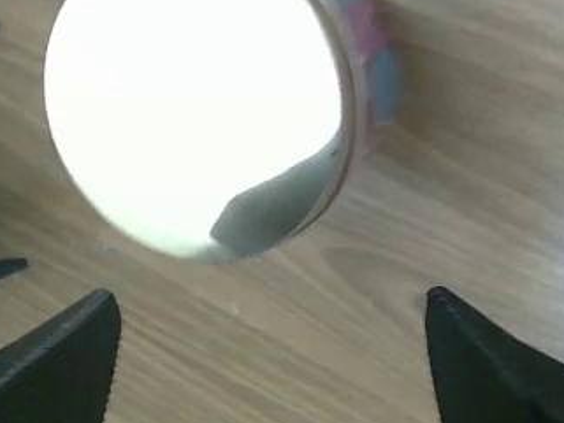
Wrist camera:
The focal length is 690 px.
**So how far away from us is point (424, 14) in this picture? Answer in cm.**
20.8 centimeters

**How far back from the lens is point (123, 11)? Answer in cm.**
16.7 centimeters

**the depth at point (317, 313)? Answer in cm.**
25.4 centimeters

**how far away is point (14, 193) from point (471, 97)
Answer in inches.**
7.3 inches

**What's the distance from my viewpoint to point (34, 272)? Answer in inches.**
11.6 inches

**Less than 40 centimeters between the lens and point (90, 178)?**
yes

